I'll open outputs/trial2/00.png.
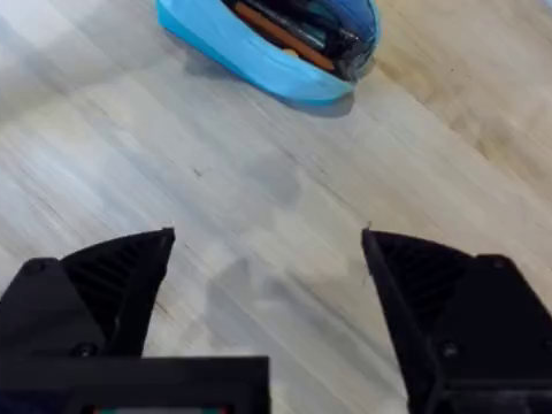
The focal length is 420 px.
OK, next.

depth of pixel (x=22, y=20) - 0.449 meters
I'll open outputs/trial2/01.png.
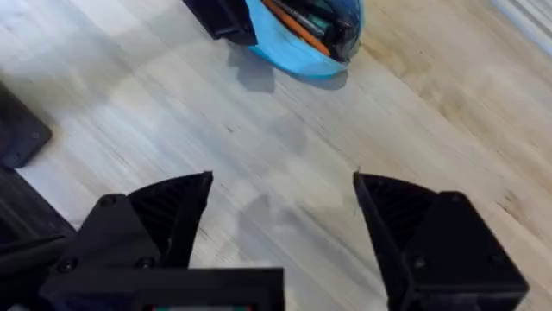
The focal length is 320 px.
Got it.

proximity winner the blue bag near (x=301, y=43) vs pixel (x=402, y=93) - the blue bag near (x=301, y=43)
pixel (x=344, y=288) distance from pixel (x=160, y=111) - 0.346 meters
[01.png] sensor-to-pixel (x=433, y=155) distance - 0.430 meters
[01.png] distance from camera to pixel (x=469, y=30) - 0.449 meters
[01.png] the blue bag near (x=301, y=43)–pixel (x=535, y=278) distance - 0.426 meters
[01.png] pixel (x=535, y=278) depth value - 0.410 meters
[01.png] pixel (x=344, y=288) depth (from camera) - 0.412 meters
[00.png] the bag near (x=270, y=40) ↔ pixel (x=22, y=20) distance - 0.277 meters
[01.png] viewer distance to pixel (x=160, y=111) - 0.443 meters
